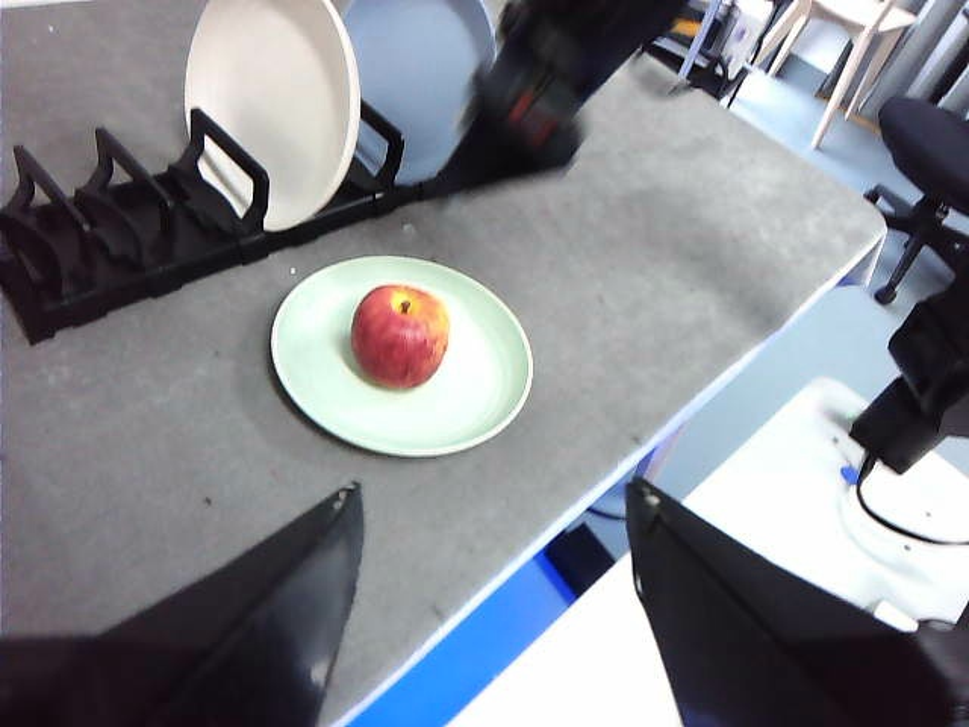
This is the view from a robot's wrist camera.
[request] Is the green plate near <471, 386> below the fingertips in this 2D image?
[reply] no
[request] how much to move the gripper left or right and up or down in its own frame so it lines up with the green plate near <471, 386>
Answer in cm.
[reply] left: 2.0 centimetres, down: 13.6 centimetres
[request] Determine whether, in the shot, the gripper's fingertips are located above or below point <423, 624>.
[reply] above
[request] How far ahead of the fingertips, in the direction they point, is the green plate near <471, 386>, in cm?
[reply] 39.7 centimetres
